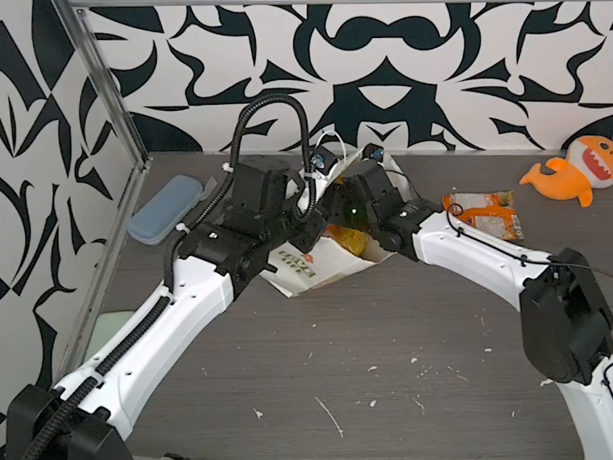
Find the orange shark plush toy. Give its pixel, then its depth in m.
(595, 161), 1.112 m
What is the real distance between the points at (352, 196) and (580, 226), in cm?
60.9
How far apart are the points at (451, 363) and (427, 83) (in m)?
0.599
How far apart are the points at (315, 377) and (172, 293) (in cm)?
45.7
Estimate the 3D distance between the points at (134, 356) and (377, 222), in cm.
37.9
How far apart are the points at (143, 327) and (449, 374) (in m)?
0.587
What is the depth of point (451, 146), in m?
1.271
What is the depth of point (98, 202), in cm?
111.2
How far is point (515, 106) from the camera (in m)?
1.186
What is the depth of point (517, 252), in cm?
60.3
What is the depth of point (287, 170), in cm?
61.8
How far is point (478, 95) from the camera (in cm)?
116.6
